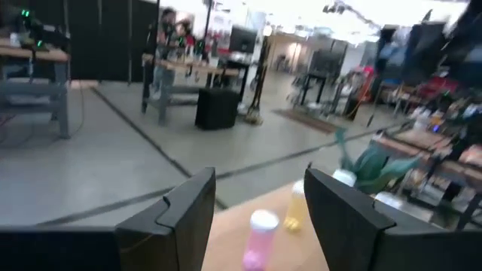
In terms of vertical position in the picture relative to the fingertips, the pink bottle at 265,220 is further down.
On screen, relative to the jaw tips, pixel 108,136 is higher.
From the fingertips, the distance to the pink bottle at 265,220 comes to 5.6 in.
